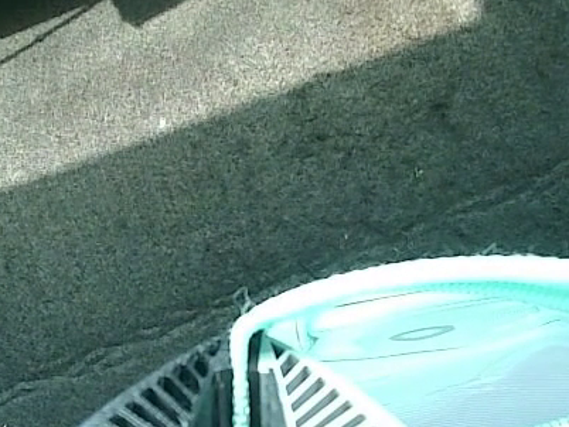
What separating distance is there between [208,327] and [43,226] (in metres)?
0.08

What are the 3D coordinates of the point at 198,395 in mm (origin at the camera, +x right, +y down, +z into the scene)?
(-16, 34, 117)

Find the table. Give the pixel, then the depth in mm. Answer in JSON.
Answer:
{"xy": [132, 176], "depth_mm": 278}

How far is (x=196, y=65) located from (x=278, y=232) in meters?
0.08

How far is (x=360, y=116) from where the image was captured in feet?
0.90

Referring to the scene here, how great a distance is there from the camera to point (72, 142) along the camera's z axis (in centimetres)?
27.9

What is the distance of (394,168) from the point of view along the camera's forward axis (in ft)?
0.90

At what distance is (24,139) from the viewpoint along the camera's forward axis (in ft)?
0.92

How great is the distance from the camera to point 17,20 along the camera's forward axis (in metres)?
0.28

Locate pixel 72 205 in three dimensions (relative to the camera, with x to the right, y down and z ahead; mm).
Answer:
(-91, -3, 279)

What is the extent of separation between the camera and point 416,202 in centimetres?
27.5

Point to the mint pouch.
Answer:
(513, 389)

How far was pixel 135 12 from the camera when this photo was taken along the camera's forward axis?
274 millimetres

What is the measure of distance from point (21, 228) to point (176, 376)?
0.605ft

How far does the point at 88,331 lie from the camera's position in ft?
0.92

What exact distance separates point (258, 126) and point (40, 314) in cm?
12.6
